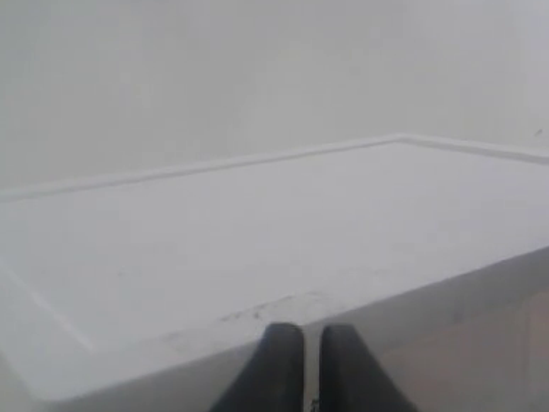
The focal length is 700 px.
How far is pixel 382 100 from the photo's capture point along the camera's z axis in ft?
2.784

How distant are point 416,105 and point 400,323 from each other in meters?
0.720

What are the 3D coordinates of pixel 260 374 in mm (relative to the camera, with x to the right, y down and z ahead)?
(-2, 23, 95)

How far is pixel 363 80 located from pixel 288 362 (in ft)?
2.447

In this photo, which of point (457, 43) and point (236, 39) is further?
point (457, 43)

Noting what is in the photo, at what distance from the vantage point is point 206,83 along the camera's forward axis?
66.5 centimetres

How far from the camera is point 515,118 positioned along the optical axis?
42.88 inches

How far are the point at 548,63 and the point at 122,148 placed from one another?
0.803m

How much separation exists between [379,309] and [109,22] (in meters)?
0.454

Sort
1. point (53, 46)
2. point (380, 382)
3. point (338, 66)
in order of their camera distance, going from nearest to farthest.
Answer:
1. point (380, 382)
2. point (53, 46)
3. point (338, 66)

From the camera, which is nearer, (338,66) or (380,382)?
(380,382)

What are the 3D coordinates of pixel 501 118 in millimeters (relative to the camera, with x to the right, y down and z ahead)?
(350, -135, 1060)

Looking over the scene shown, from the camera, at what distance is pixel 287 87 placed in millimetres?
736

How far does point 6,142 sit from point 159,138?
5.33 inches

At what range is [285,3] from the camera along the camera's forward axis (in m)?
0.715

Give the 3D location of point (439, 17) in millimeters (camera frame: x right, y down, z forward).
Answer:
(214, -245, 902)

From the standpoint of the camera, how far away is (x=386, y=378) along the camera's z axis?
0.300 ft

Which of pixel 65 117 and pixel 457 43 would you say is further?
pixel 457 43

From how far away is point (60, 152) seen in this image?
58.1 cm

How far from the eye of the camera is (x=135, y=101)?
0.618 metres

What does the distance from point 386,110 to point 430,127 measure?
0.102 metres

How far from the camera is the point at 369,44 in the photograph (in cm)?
81.5

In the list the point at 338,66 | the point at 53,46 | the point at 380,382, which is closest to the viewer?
the point at 380,382
